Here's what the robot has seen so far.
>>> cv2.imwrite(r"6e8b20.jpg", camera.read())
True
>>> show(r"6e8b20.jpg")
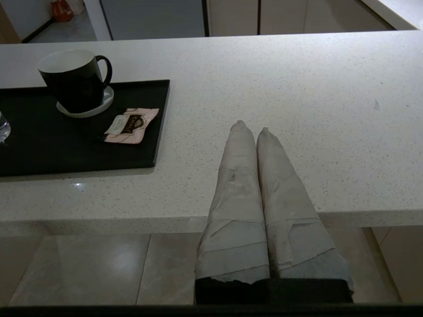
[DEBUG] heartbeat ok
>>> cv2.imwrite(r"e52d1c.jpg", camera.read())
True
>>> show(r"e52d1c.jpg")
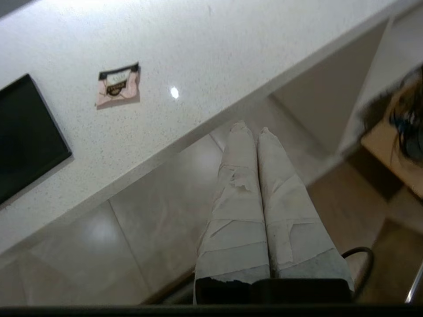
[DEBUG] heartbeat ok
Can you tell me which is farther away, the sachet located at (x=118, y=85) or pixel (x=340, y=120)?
pixel (x=340, y=120)
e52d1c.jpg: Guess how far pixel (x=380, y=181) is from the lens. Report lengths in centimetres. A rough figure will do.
124
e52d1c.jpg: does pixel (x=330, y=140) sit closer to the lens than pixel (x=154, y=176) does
yep
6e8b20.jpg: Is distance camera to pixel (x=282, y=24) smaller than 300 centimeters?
yep
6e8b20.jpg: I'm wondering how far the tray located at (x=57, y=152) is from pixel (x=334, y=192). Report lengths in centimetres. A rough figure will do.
42
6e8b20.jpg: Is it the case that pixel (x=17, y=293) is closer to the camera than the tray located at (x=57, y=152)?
nope
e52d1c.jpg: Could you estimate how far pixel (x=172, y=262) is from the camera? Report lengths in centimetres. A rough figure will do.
129
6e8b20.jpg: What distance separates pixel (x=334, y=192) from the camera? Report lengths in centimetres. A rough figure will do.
37
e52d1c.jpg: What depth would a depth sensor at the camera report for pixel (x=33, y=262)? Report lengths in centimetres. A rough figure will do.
139
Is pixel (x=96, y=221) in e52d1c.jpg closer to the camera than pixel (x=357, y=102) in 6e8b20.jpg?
nope
